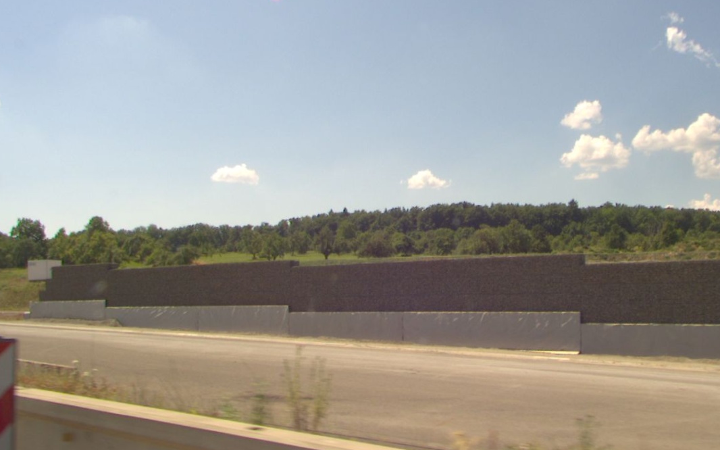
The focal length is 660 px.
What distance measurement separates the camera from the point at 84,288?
194ft

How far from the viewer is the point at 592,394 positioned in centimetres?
1885

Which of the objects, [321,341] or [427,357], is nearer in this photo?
[427,357]

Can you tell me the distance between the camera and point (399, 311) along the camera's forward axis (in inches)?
1596

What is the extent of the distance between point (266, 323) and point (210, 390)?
91.1 ft

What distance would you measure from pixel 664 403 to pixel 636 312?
16.2 m

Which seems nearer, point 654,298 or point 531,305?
point 654,298

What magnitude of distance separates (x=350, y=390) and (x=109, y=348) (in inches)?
673

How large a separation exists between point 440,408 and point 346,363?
35.6 feet

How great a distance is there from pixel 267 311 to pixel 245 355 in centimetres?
1685

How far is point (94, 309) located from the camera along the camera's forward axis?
189 feet

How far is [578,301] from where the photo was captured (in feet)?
113

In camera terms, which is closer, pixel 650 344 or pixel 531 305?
pixel 650 344

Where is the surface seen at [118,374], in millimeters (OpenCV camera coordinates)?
(-8046, 4809, 22362)

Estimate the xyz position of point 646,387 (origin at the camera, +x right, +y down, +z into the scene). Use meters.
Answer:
(9.29, 5.05, 20.71)

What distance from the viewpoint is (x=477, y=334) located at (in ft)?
122

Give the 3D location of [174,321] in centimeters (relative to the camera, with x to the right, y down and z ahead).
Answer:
(-1427, 720, 5182)

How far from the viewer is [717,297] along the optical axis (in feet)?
101

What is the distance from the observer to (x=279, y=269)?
152 feet

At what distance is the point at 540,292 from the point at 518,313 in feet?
5.34

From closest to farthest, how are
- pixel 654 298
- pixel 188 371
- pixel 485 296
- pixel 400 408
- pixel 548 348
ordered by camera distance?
1. pixel 400 408
2. pixel 188 371
3. pixel 654 298
4. pixel 548 348
5. pixel 485 296

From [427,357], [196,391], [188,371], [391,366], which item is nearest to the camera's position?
[196,391]

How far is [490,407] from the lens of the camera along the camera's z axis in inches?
652
